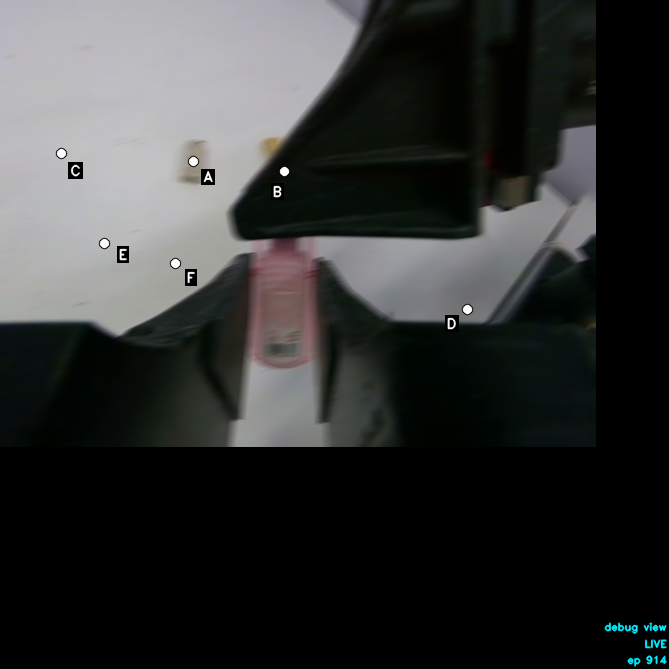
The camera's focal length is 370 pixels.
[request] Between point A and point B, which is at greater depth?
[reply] Point A
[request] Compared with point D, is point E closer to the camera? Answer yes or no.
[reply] Yes
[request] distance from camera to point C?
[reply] 35.2 cm
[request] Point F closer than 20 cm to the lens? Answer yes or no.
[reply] No
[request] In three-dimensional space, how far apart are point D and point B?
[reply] 36.1 cm
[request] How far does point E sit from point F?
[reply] 6.2 cm
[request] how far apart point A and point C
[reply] 12.4 cm
